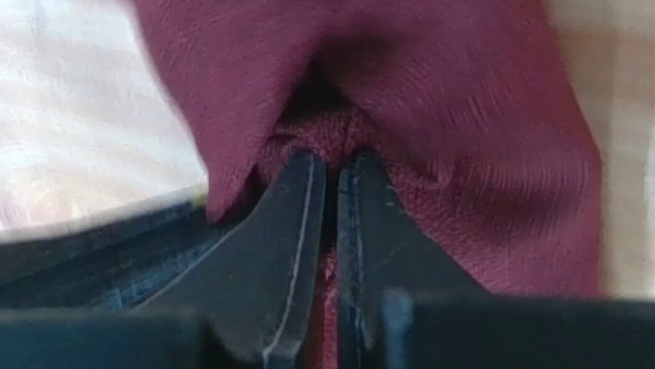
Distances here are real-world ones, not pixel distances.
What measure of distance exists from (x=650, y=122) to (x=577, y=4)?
0.084 ft

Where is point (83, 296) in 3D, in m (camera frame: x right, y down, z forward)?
(-0.044, 0.020, 0.149)

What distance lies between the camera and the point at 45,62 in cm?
24.3

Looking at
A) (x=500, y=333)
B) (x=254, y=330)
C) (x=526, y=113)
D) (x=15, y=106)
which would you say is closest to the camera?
(x=500, y=333)

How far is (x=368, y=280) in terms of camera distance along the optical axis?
0.089 meters

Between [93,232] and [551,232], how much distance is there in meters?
0.085

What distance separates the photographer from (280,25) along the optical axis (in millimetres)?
133

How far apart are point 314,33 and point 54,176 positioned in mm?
168

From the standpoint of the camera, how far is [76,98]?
0.799ft

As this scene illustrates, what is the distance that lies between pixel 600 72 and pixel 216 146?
0.073m

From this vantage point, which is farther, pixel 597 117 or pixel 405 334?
pixel 597 117

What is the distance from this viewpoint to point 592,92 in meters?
0.151

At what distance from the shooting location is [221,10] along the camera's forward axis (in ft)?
0.457

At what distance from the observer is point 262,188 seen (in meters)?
0.157

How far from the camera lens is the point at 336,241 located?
108 mm

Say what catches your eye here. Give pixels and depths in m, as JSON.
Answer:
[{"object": "napkin", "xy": [396, 13], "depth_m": 0.127}]

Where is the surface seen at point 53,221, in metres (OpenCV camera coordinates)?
(-0.095, 0.012, 0.286)

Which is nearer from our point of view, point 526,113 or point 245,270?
point 245,270
